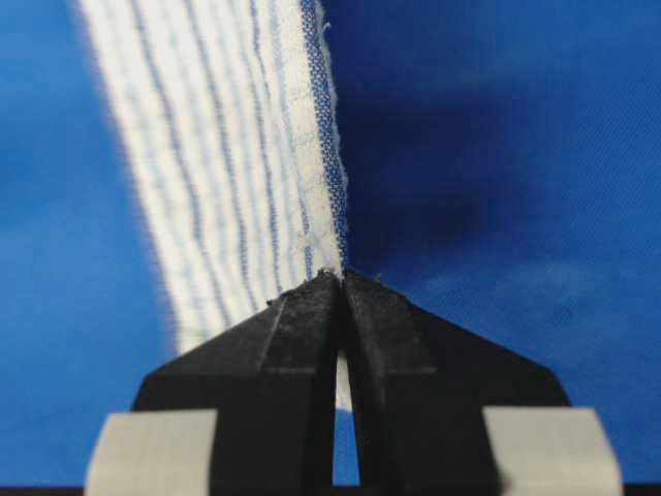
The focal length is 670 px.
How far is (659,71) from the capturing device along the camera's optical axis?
9.92 inches

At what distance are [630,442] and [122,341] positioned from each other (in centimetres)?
20.4

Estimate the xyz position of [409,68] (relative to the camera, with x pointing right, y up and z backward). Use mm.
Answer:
(33, 75, -267)

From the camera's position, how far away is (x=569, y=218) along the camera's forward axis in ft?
0.840

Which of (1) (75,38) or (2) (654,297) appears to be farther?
(1) (75,38)

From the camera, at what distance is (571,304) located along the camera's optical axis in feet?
0.833

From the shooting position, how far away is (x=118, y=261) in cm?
28.7

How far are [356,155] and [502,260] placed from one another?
7.1 cm

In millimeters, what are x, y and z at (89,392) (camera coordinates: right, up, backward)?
(-101, -57, -286)

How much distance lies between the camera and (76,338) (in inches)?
11.36

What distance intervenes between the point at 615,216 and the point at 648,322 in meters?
0.041

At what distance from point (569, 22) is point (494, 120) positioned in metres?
0.046

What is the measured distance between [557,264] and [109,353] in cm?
18.6

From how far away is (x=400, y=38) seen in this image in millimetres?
266

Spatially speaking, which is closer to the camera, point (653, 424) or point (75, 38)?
point (653, 424)

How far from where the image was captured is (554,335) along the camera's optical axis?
25.4 centimetres

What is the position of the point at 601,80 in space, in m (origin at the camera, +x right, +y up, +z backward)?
(0.105, 0.068, -0.256)

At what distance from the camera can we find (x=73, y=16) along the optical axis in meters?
0.297

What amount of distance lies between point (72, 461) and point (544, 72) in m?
0.250

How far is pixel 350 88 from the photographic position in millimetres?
271
